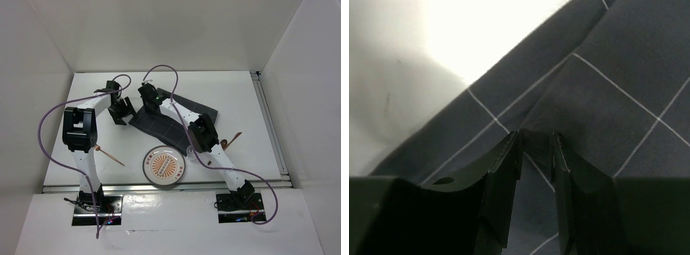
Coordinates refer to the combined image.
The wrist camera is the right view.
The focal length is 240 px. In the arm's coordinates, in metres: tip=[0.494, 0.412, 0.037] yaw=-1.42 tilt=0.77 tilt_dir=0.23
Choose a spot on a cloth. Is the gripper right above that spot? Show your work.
Cloth: at (649, 66)
Where the gripper would land: (536, 136)
Error right in the picture: about 0.070 m
Error up in the picture: about 0.045 m
Picture right, in the arm's axes = (cos(yaw), sin(yaw)) = (cos(-1.42), sin(-1.42)) = (0.150, -0.989)
Picture up, in the arm's axes = (-sin(yaw), cos(yaw)) = (0.989, 0.150)
Move = error right * picture right + error up * picture up = 0.070 * (0.150, -0.989) + 0.045 * (0.989, 0.150) = (0.055, -0.062) m
Target = tip + move = (0.494, 0.412) + (0.055, -0.062) = (0.549, 0.350) m
Length of the move = sqrt(0.055^2 + (-0.062)^2) = 0.083 m
Lined up (within 0.02 m)? 0.083 >= 0.02, so no
